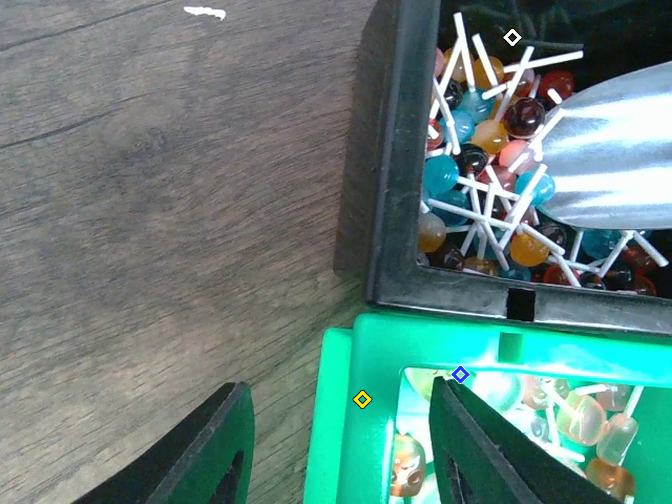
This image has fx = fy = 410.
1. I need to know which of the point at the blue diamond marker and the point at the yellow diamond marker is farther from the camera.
The point at the blue diamond marker.
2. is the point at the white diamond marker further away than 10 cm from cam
Yes.
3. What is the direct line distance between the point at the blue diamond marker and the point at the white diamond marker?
14.1 cm.
